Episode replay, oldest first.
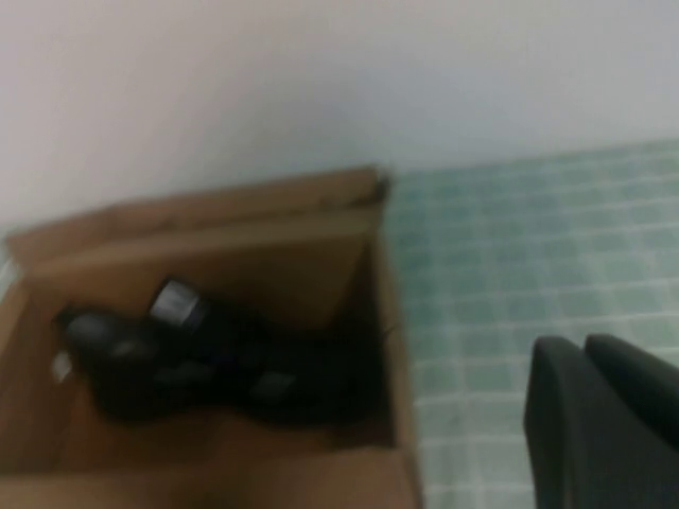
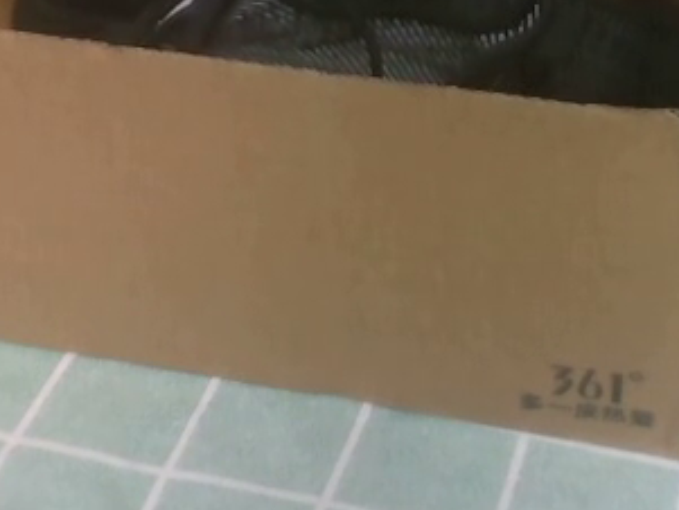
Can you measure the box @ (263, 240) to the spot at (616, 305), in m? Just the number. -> 0.106
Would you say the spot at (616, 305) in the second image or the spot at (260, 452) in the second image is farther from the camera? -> spot at (260, 452) in the second image
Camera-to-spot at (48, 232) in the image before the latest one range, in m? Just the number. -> 0.558
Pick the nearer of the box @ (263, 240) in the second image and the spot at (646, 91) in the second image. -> box @ (263, 240) in the second image
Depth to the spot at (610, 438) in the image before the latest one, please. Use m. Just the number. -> 0.066
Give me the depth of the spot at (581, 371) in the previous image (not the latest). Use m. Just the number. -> 0.093
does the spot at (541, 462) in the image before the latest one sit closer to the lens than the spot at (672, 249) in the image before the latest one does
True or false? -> True.
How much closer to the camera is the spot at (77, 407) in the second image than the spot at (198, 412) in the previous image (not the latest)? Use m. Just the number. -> 0.090
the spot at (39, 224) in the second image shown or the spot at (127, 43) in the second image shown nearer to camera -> spot at (39, 224) in the second image shown
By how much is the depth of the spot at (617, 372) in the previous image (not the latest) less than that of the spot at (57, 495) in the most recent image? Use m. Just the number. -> 0.358
